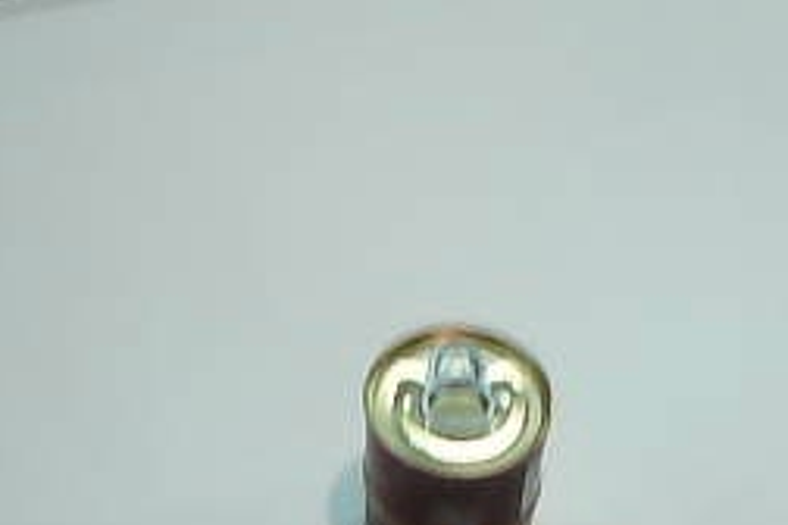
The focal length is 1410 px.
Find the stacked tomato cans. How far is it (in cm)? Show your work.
Position in the image: (451, 467)
Endpoints: (364, 467), (542, 467)
Apparent span = 542 − 364 = 178 px
True span ≈ 5.1 cm
Depth = focal length × true span / apparent span = 1410 × 5.1 / 178 = 40.4 cm
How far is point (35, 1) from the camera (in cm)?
66.5
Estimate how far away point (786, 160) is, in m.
0.590
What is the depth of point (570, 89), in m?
0.623
